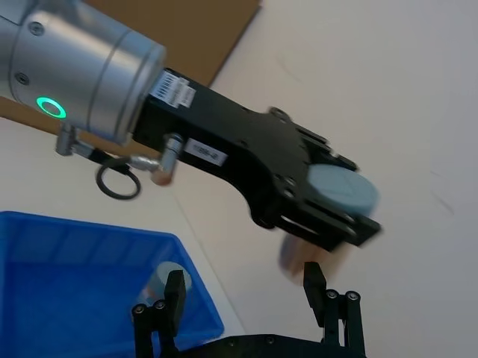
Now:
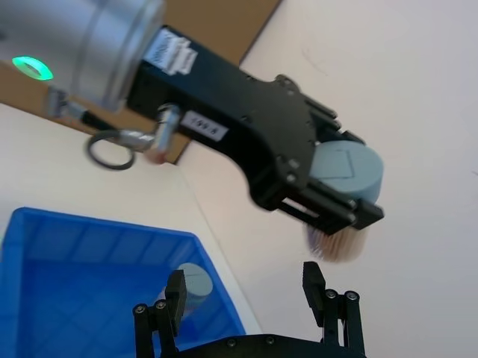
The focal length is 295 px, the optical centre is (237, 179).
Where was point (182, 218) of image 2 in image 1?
[164, 220]
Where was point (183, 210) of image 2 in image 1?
[165, 213]
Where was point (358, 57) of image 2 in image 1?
[330, 66]
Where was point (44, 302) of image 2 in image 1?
[27, 302]
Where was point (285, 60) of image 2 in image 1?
[263, 67]
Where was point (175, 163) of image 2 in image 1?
hidden
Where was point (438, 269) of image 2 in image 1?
[399, 262]
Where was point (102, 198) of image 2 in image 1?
[85, 201]
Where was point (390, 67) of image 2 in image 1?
[358, 76]
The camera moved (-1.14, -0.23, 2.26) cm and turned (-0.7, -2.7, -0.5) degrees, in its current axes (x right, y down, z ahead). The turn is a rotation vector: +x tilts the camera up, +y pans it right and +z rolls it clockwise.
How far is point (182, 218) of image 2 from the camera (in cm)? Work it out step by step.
In image 1: (164, 220)
Lens distortion: small
Without the rotation = (164, 220) rotated by (0.7, 2.7, 0.5) degrees = (178, 215)
Shift in x = 178 − 182 = -4 px, too small to triangulate
Depth ≈ 62.2 cm
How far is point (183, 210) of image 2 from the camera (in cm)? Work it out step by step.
In image 1: (165, 213)
Lens distortion: small
Without the rotation = (165, 213) rotated by (0.7, 2.7, 0.5) degrees = (179, 208)
Shift in x = 179 − 183 = -4 px, too small to triangulate
Depth ≈ 64.5 cm
